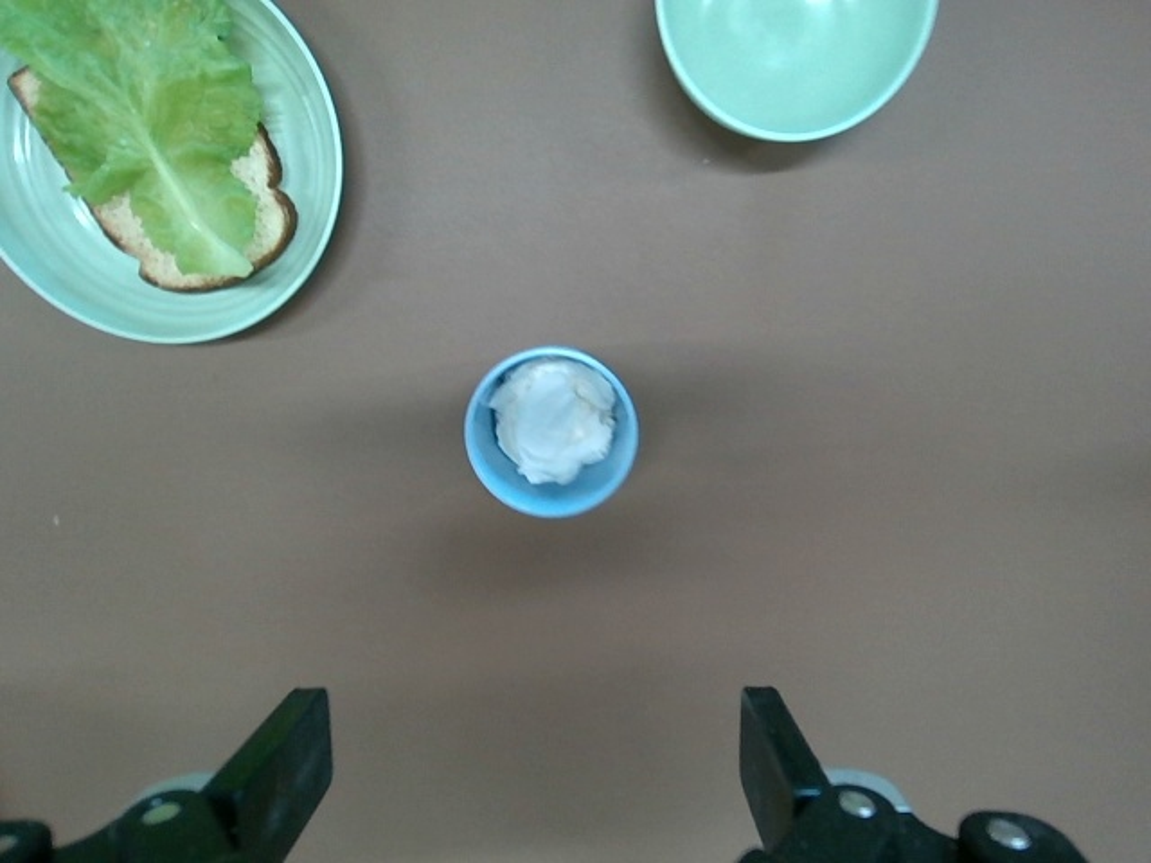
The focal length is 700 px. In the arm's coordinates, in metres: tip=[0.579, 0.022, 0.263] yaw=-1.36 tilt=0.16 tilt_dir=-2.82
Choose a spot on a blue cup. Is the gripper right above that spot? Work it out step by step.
Blue cup: at (549, 498)
Going straight down, the gripper lands at: (554, 459)
Offset right in the image ≈ -0.002 m
Offset up in the image ≈ -0.014 m
Image right, in the arm's axes = (cos(yaw), sin(yaw)) = (cos(-1.36), sin(-1.36)) = (0.209, -0.978)
Image up, in the arm's axes = (-sin(yaw), cos(yaw)) = (0.978, 0.209)
Move = offset right * image right + offset up * image up = -0.002 * (0.209, -0.978) + (-0.014) * (0.978, 0.209) = (-0.014, -0.001) m
New position = tip + move = (0.579, 0.022) + (-0.014, -0.001) = (0.565, 0.021) m
Length of the move = sqrt((-0.014)^2 + (-0.001)^2) = 0.014 m
Lined up (within 0.02 m)? 0.014 < 0.02, so yes
